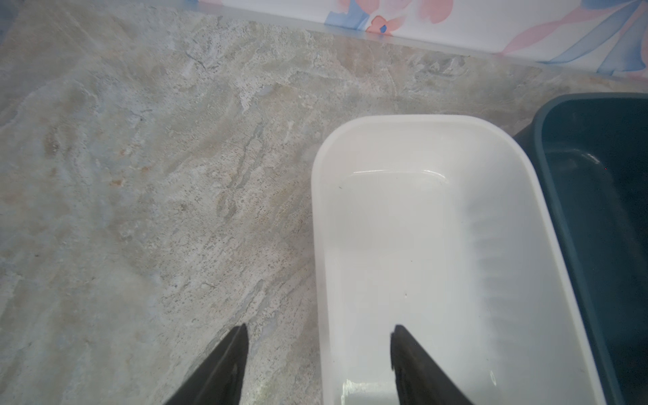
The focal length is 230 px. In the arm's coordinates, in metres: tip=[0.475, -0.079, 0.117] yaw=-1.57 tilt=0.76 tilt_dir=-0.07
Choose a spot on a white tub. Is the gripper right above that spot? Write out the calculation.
White tub: pixel (437, 250)
Where the gripper would land: (309, 309)
Error right in the picture ≈ 0.115 m
Error up in the picture ≈ 0.044 m
Picture right, in the arm's axes = (cos(yaw), sin(yaw)) = (cos(-1.57), sin(-1.57)) = (0.001, -1.000)
Picture up, in the arm's axes = (-sin(yaw), cos(yaw)) = (1.000, 0.001)
Move = error right * picture right + error up * picture up = 0.115 * (0.001, -1.000) + 0.044 * (1.000, 0.001) = (0.044, -0.115) m
Target = tip + move = (0.475, -0.079) + (0.044, -0.115) = (0.519, -0.194) m
Length of the move = sqrt(0.044^2 + (-0.115)^2) = 0.123 m
Lined up (within 0.02 m)? 0.123 >= 0.02, so no
